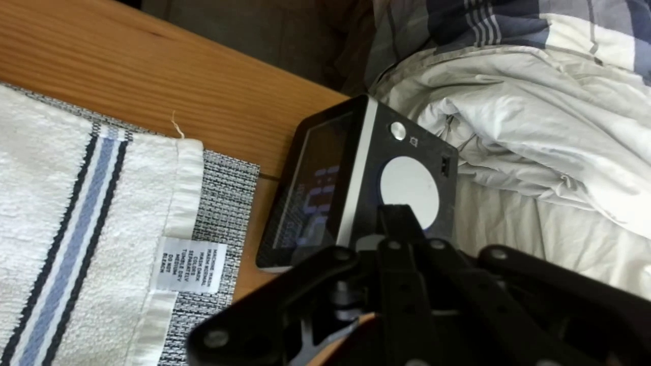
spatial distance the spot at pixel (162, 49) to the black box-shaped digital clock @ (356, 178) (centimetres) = 13.8
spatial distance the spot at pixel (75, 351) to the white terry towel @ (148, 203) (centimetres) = 6.9
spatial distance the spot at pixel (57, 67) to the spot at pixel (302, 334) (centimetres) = 18.2
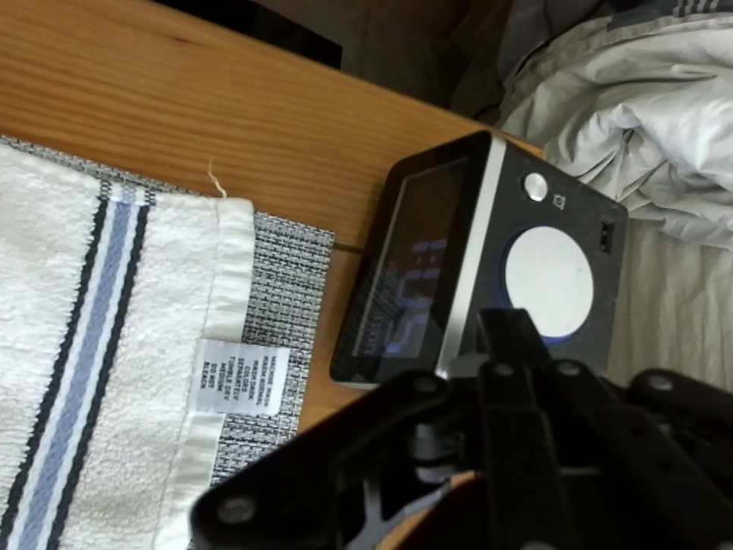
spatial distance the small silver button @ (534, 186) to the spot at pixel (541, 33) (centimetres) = 51.9
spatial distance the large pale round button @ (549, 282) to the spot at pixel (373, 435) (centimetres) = 11.1
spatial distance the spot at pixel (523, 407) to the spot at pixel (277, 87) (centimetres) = 18.4
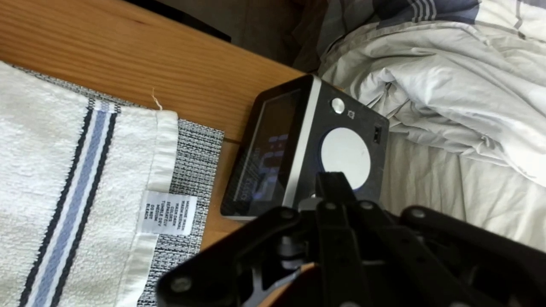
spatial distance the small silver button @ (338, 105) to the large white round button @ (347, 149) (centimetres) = 2.9
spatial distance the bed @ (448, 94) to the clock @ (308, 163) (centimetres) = 33.7
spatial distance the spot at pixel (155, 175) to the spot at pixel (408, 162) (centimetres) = 43.0
